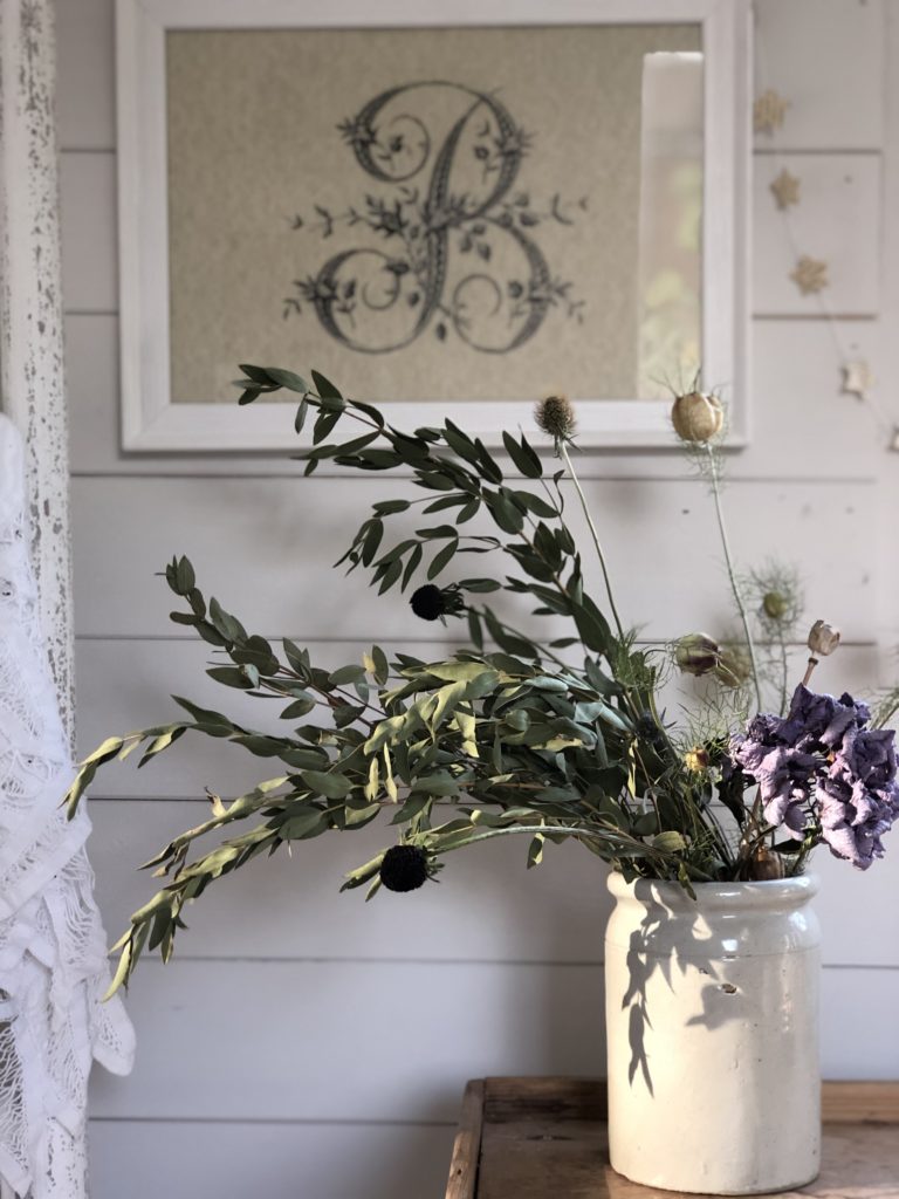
Prompt: What's the depth to the star garland @ (810, 264)? (in feet)
Response: Roughly 5.1 feet.

Prompt: Range to the white stoneware vase? (in feet)
Response: Its depth is about 4.3 feet.

Prompt: How far back from the lens is the point at (318, 357)? (in feet)
Response: 5.1 feet.

Prompt: The point at (754, 465) is how far from the camera? (in feet)
Response: 5.1 feet.

Prompt: Compute the depth of the point at (502, 590) in camera coordinates. (in feet)
Response: Approximately 5.1 feet.

Prompt: I'm checking: the point at (842, 615) further than 2.7 feet from the camera?
Response: Yes.

Prompt: What distance is there between the white stoneware vase @ (713, 1034) and the star garland @ (810, 264)? (in feet)
Response: Just about 2.1 feet.

